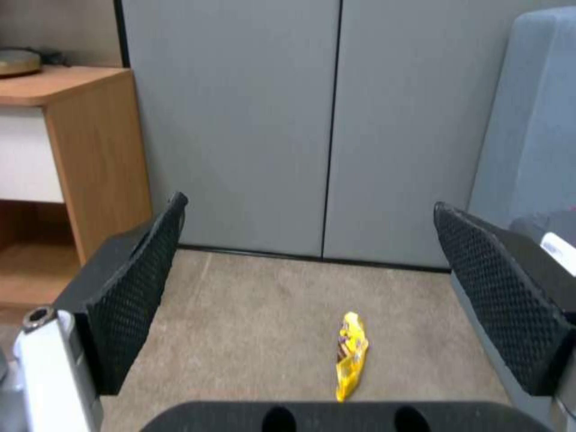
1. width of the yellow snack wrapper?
About 6 cm.
